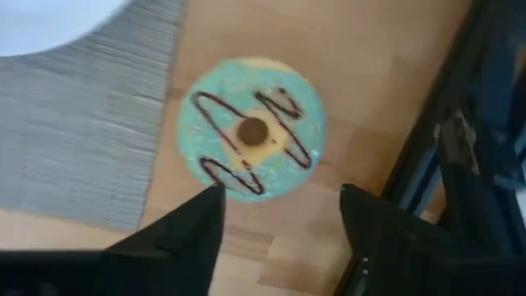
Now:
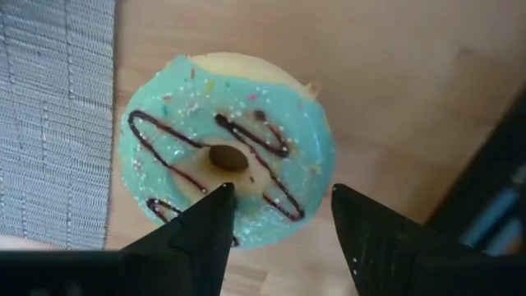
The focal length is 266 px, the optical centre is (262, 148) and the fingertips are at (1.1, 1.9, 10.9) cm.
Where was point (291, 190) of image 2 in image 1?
[302, 144]
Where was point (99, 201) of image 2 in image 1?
[142, 179]
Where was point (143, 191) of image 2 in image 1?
[197, 151]
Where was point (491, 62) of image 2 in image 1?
[414, 64]
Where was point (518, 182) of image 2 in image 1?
[436, 138]
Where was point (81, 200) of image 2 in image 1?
[127, 178]
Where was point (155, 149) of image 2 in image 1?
[211, 117]
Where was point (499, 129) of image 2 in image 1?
[426, 106]
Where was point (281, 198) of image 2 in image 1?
[296, 150]
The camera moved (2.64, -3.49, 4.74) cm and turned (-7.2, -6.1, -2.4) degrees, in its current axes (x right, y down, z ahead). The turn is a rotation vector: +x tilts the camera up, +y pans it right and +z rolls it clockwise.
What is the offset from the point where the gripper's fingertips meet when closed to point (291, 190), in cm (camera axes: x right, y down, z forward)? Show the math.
In image 1: (302, 144)
Lens distortion: small
Without the rotation = (302, 144) rotated by (7.2, 6.1, 2.4) degrees = (333, 112)
Shift in y = 112 - 190 = -78 px
Pixels from centre = 112 - 148 = -36 px
Depth = (focal length · move down - pixels from centre · move ahead) / shift = (266 · (-3.49) - (-36) · 4.74) / (-78) = (-928.34 - (-170.64)) / (-78) = -757.7 / (-78) = 9.7 cm
Right of the camera = (x - centre x) · depth / focal length = (291 - 262) · 9.7 / 266 = 1.1 cm
Down from the camera = (y - centre y) · depth / focal length = (190 - 148) · 9.7 / 266 = 1.5 cm
Offset = (right, down, depth) - fingertips = (1.1, 1.5, 9.7) - (1.1, 1.9, 10.9) = (0.0, -0.4, -1.2) cm
Between the fingers? yes
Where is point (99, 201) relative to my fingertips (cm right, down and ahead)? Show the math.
In image 1: (142, 179)
Lens distortion: small
Without the rotation = (142, 179) rotated by (7.2, 6.1, 2.4) degrees = (175, 141)
Shift in x = 175 - 99 = 76 px
Pixels from centre = 175 - 262 = -87 px
Depth = (focal length · move right - pixels from centre · move ahead) / shift = (266 · 2.64 - (-87) · 4.74) / 76 = (702.24 - (-412.38)) / 76 = 1114.62 / 76 = 14.7 cm
Right of the camera = (x - centre x) · depth / focal length = (99 - 262) · 14.7 / 266 = -9.0 cm
Down from the camera = (y - centre y) · depth / focal length = (201 - 148) · 14.7 / 266 = 2.9 cm
Offset = (right, down, depth) - fingertips = (-9.0, 2.9, 14.7) - (1.1, 1.9, 10.9) = (-10.1, 1.0, 3.8) cm
Between the fingers? no
